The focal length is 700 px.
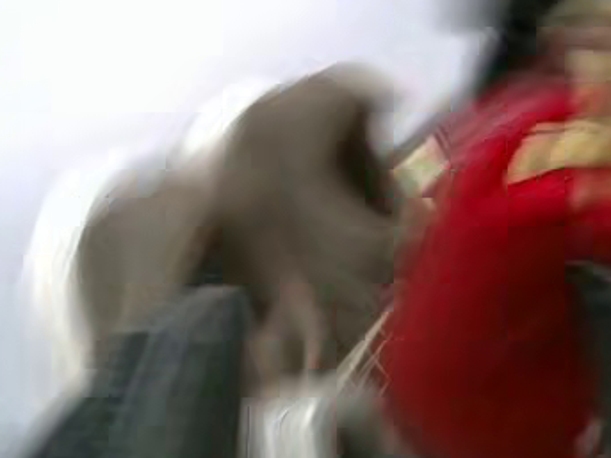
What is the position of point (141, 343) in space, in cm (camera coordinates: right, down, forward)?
(-1.7, 1.2, 7.7)

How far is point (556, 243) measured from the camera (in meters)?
0.10

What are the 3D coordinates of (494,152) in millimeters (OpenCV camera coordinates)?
(31, -12, 115)

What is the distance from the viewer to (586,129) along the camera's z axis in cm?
11.2

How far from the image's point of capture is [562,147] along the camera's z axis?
11.0 centimetres

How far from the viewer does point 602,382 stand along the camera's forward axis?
0.09 meters

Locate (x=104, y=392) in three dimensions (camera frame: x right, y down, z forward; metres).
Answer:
(-0.019, 0.016, 0.070)

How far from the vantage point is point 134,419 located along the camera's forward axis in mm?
67

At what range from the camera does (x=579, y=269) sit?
0.10m

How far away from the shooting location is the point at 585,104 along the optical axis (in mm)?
116

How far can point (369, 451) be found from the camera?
0.20m

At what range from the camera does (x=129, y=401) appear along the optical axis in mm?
68
